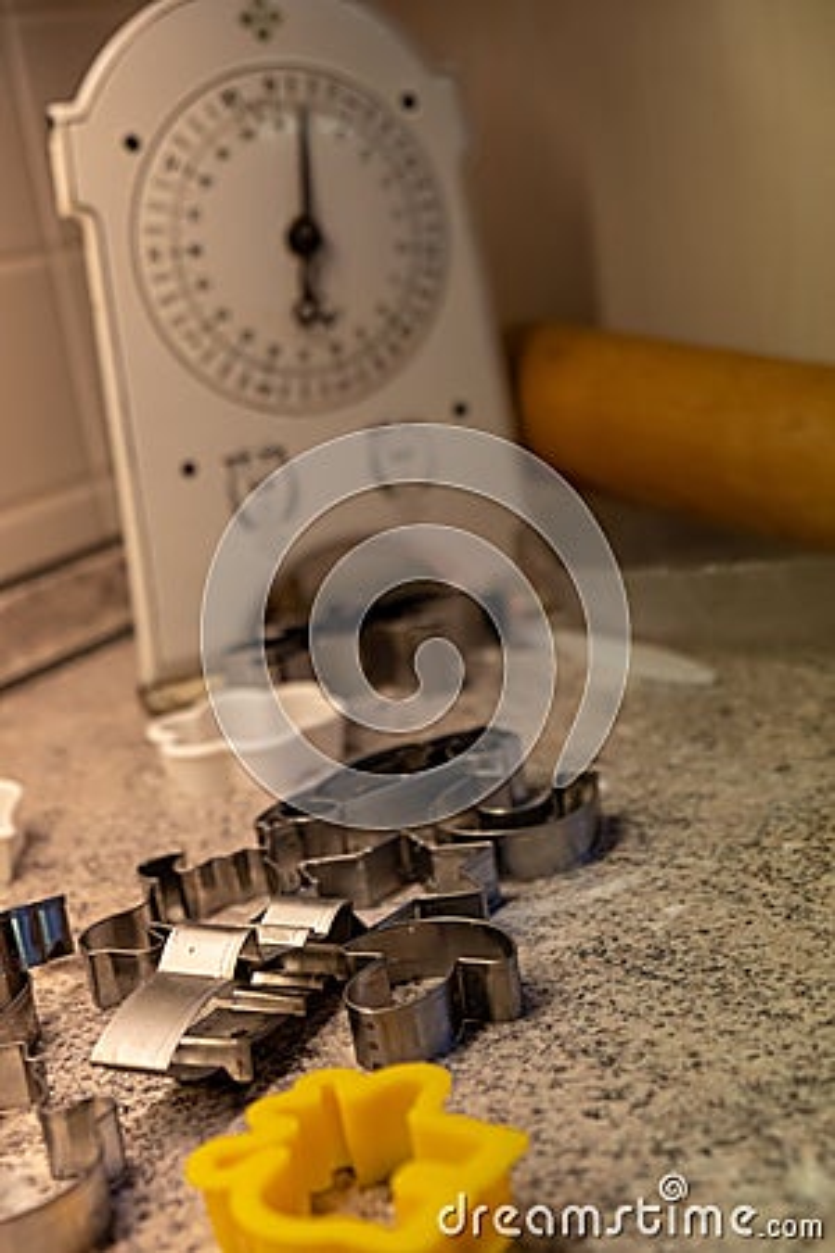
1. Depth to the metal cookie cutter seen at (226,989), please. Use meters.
0.725 m
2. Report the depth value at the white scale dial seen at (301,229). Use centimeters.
96.6 cm
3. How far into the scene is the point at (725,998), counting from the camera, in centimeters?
71.3 cm
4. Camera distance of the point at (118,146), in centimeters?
93.5 cm
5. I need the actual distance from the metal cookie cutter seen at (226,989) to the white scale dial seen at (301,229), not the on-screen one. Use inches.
13.6 in
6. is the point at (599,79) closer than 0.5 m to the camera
Nope
